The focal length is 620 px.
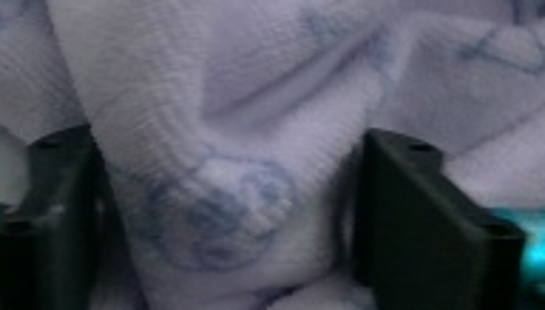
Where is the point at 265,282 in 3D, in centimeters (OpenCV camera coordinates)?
(-0.1, 1.9, 9.2)

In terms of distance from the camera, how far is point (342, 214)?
0.101 metres

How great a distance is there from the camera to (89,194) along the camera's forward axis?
8.3 centimetres

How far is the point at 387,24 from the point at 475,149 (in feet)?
0.092

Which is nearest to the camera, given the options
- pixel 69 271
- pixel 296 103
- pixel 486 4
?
pixel 69 271

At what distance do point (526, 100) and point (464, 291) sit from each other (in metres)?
0.049

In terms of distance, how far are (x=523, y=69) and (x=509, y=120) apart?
1.0 cm

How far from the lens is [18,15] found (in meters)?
0.088

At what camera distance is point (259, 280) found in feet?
0.297

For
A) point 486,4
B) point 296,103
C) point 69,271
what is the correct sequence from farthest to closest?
point 486,4
point 296,103
point 69,271

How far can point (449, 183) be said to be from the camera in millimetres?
88

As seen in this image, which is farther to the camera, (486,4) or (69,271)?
(486,4)

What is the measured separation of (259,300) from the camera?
0.093 m

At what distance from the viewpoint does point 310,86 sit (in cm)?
9.7

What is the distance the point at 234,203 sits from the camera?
0.082m

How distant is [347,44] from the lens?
0.099 meters

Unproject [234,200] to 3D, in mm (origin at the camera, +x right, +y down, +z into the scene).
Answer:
(-5, 6, 82)

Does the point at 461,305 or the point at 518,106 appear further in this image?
the point at 518,106

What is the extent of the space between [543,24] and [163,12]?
69mm

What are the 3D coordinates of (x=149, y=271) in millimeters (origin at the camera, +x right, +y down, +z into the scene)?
(-18, 16, 86)

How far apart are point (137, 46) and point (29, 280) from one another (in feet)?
0.104
